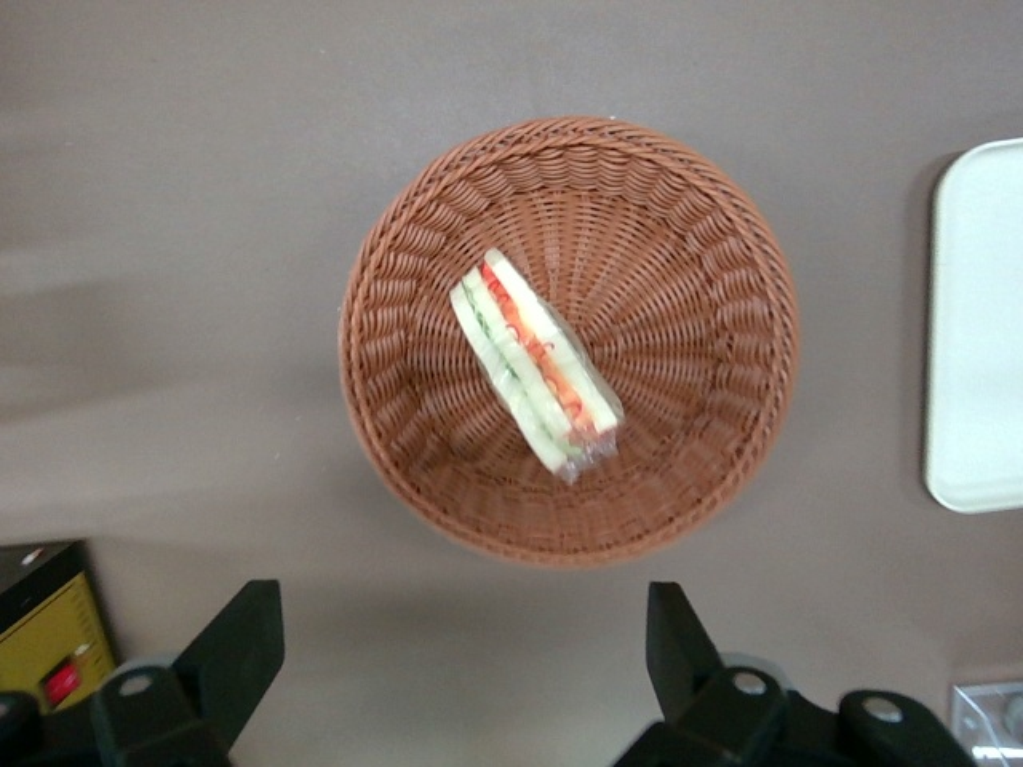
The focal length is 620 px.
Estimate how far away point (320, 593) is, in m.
0.502
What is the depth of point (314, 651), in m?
0.515
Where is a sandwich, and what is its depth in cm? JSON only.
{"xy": [533, 365], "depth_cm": 35.5}
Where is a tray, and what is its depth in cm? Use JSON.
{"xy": [979, 320], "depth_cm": 43.9}
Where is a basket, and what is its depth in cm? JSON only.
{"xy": [400, 400], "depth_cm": 43.4}
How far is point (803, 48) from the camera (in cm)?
39.7
